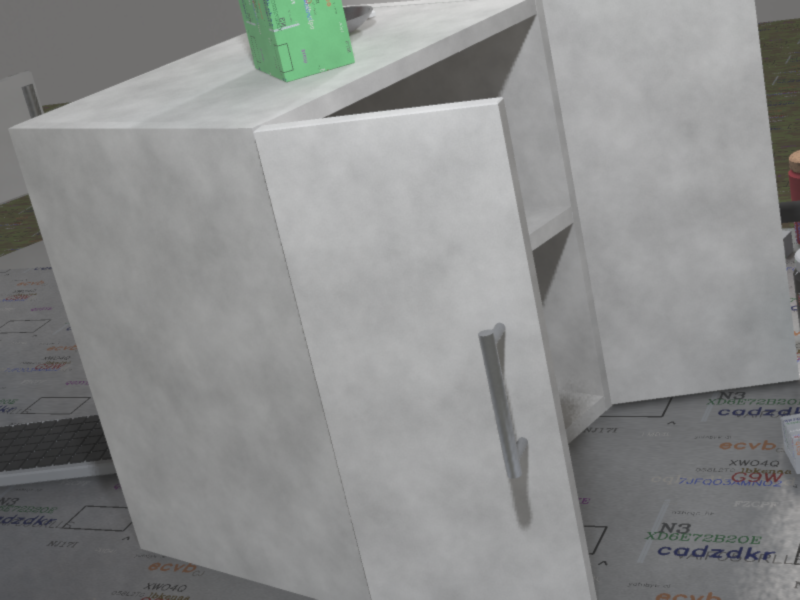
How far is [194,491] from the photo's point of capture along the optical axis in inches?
49.55

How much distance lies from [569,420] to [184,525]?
38.0cm

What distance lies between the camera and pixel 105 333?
4.081ft

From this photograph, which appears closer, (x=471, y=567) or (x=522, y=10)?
(x=471, y=567)

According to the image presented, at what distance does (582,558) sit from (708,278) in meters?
0.395

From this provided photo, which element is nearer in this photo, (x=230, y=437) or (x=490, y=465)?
(x=490, y=465)

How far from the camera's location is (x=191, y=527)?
1286 millimetres

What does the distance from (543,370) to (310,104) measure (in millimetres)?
263

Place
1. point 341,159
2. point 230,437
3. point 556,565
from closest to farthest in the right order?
point 341,159
point 556,565
point 230,437

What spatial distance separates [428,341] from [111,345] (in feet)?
1.126

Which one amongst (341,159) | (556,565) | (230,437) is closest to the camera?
(341,159)

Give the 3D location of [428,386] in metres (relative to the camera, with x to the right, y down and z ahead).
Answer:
(0.021, 0.064, 1.052)

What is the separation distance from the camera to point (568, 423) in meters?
1.377

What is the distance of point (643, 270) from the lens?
1366 mm

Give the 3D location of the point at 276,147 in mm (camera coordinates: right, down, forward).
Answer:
(-87, -108, 1012)

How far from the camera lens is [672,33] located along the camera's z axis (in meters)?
1.277

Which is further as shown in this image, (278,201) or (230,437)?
(230,437)

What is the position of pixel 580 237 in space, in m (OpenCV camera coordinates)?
(0.172, -0.059, 1.360)

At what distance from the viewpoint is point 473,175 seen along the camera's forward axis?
3.184 ft

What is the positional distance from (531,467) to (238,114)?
34.2 cm

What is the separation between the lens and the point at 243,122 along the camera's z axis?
1043 mm

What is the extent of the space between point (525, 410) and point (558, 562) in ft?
0.425

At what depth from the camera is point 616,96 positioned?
1.305m
